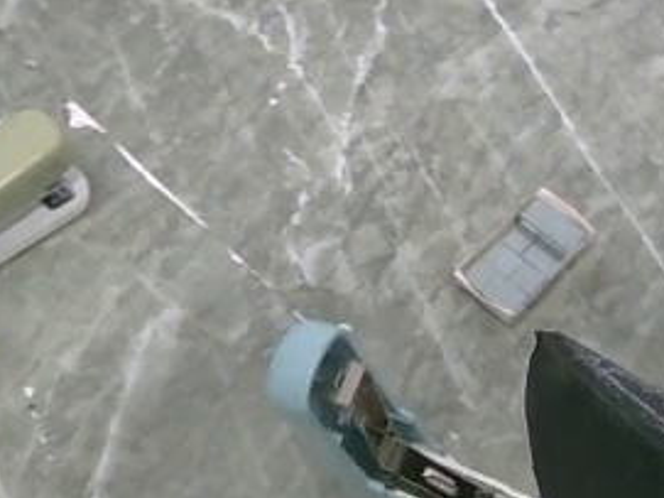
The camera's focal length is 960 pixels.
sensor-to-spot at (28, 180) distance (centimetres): 37.6
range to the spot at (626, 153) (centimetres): 44.6
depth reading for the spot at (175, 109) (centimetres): 44.7
